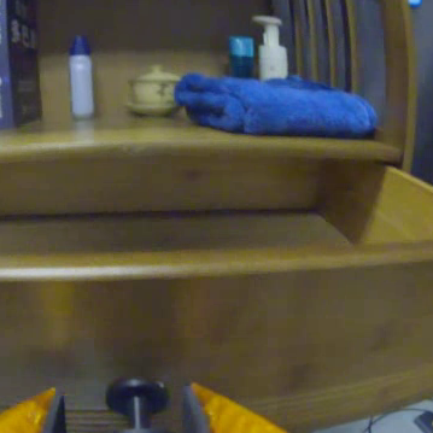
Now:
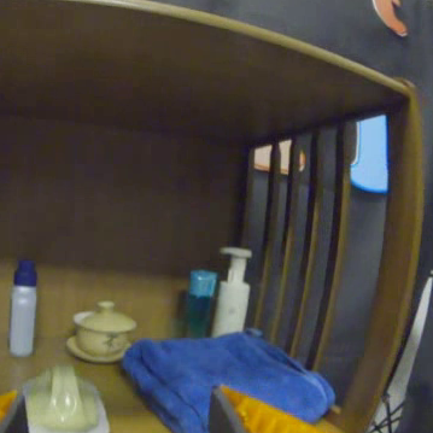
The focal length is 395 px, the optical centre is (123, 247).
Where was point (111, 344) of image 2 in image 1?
[163, 93]
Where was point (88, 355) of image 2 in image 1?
[144, 106]
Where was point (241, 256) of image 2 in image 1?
[273, 23]
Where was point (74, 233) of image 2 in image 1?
[120, 26]
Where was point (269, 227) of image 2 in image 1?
[291, 2]
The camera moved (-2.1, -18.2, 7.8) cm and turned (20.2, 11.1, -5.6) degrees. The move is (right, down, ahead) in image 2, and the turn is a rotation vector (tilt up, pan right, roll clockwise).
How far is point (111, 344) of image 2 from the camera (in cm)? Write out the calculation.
Same point in image 1: (163, 93)
Lens distortion: too large to triangulate
Depth ~ 47.7 cm
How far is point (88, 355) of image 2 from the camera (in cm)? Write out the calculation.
Same point in image 1: (144, 106)
Lens distortion: too large to triangulate
Depth ~ 48.1 cm
